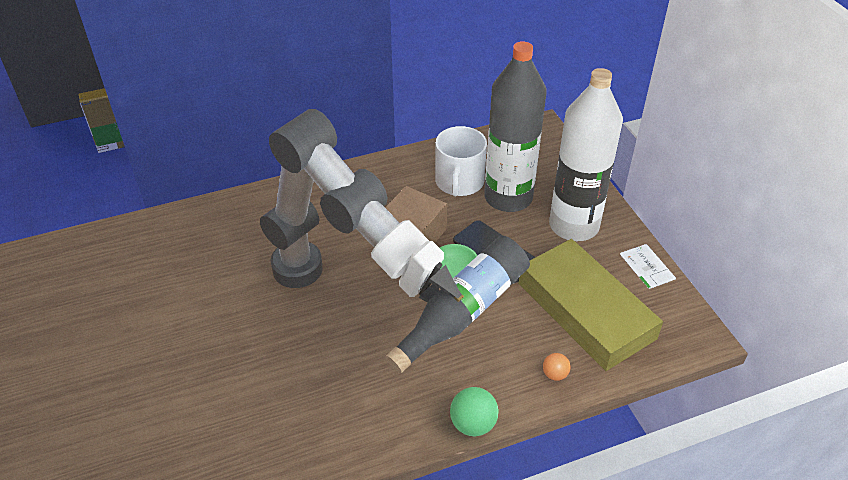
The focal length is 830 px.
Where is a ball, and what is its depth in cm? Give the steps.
Position in the image: (474, 411)
Edges: (474, 387), (474, 435)
Apparent size = 435 - 387 = 48 px
True size ≈ 6.4 cm
Distance from the camera = focal length * true size / apparent size = 830 * 6.4 / 48 = 110.7 cm
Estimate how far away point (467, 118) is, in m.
3.125
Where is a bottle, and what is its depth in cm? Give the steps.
Position in the image: (586, 160)
Edges: (560, 150), (614, 158)
Apparent size = sqrt((614 - 560)^2 + (158 - 150)^2) = 55 px
True size ≈ 8.3 cm
Distance from the camera = focal length * true size / apparent size = 830 * 8.3 / 55 = 125.3 cm
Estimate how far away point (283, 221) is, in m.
1.244
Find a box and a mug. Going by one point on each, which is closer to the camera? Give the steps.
Box: pixel (590, 304), depth ≈ 125.6 cm
Mug: pixel (460, 170), depth ≈ 144.7 cm
Depths: 125.6 < 144.7
Closer: box
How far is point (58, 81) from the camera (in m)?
3.001
